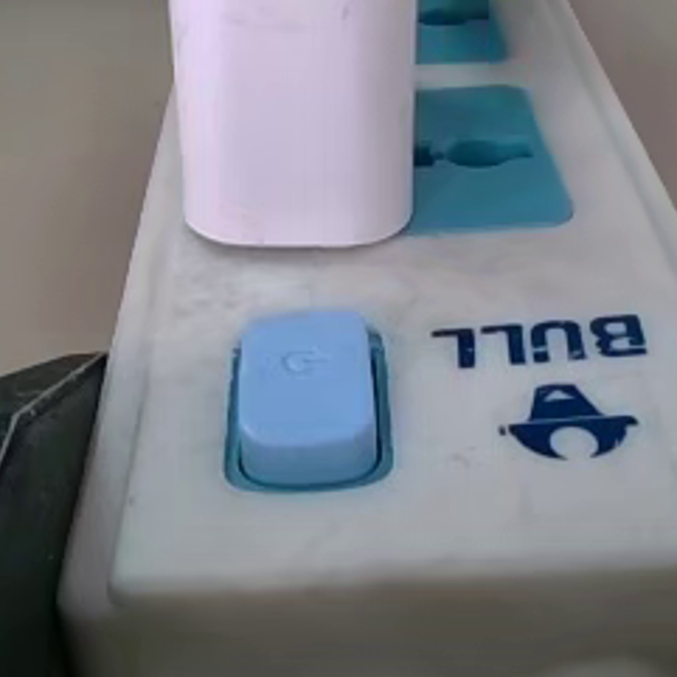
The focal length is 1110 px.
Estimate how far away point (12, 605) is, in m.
0.07
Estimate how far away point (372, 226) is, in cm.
10.6
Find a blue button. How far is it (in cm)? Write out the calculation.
Pixel: (301, 394)
Opposite edges: (237, 398), (375, 398)
Span in the image = 375 - 237 = 138 px
True span ≈ 1.0 cm
Depth = focal length * true span / span in the image = 1110 * 1.0 / 138 = 8.0 cm
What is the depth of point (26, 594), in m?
0.07
